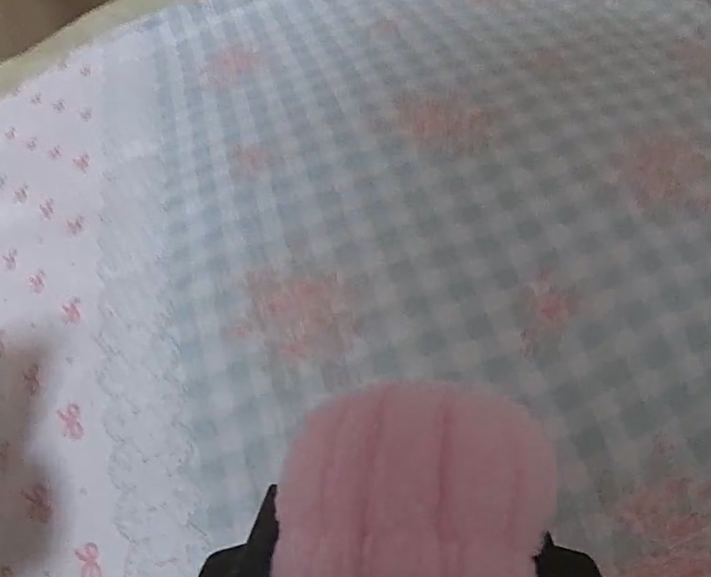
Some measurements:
how far is the surface at (575, 425) from the surface at (707, 530) in real life
Answer in a sentence.

The distance separating the surface at (707, 530) and the surface at (575, 425) is roughly 5.6 cm.

Need depth of the surface at (343, 59) from the camera. Answer in a sentence.

The camera sees the surface at (343, 59) at a depth of 31.4 cm.

which is nearer, the surface at (195, 250) or the surface at (575, 425)
Answer in a sentence.

From the camera's viewpoint, the closer of the surface at (195, 250) and the surface at (575, 425) is the surface at (575, 425).

Of the surface at (707, 530) and the surface at (442, 75), which one is farther from the camera? Answer in a sentence.

Depth comparison of the surface at (442, 75) and the surface at (707, 530): the farther is the surface at (442, 75).

From where this photo was taken, how far away is the surface at (191, 287)? Answer in a sentence.

The z-distance from the camera to the surface at (191, 287) is 23.9 cm.

What's the depth of the surface at (593, 153) in this frame? Answer in a sentence.

By my estimate, the surface at (593, 153) is 23.4 cm from the camera.

How far do you reckon the surface at (442, 75) is from the surface at (195, 250)? Answer in a sentence.

Going straight from the surface at (442, 75) to the surface at (195, 250) covers 15.5 cm.

